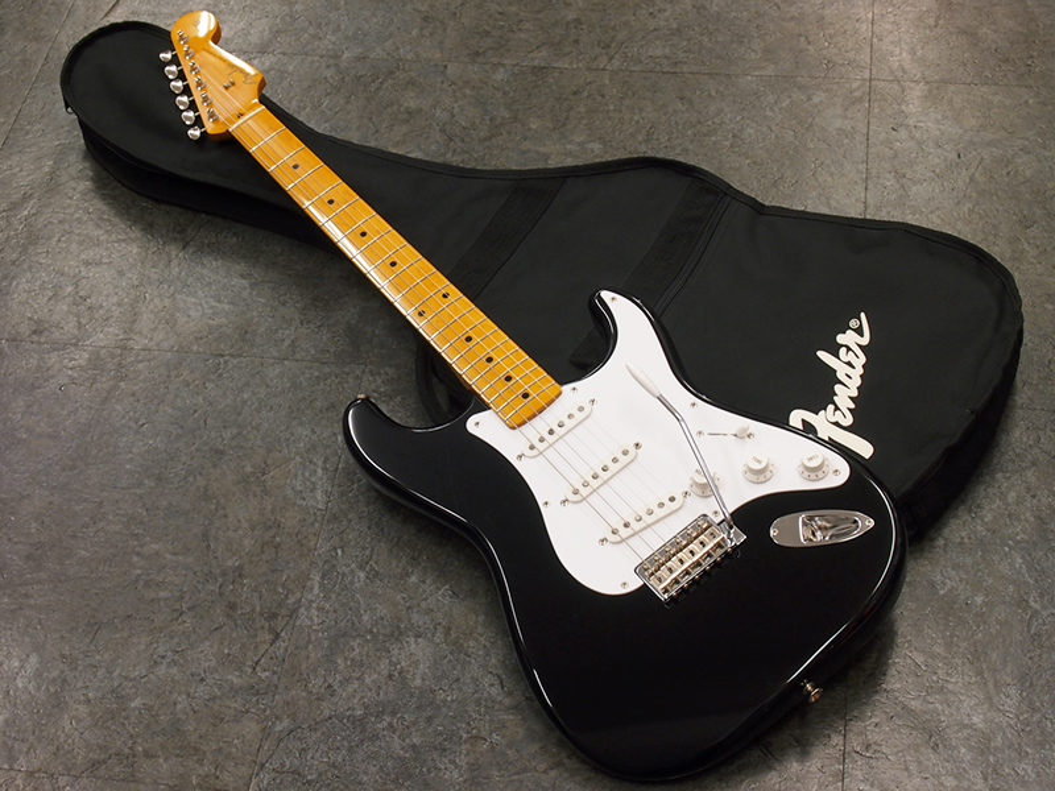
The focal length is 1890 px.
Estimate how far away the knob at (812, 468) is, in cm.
150.0
